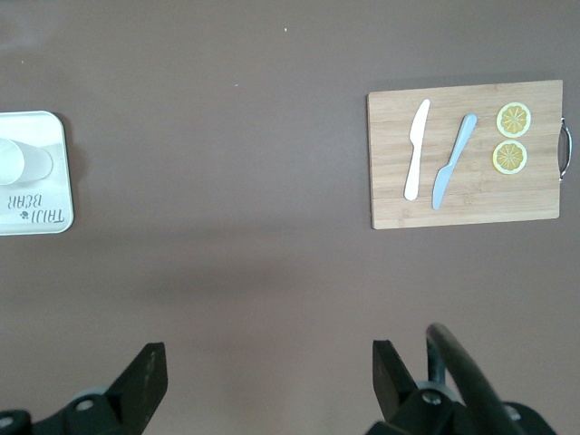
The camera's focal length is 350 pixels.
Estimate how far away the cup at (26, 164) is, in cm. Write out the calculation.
Actual size ≈ 6.2 cm
Opposite edges: (26, 144), (26, 181)
Size in the image = 181 − 144 = 37 px
Distance from the camera = focal length × actual size / size in the image = 350 × 6.2 / 37 = 58.6 cm
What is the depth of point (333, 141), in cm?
62.1
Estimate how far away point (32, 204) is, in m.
0.643
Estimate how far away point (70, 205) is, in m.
0.641
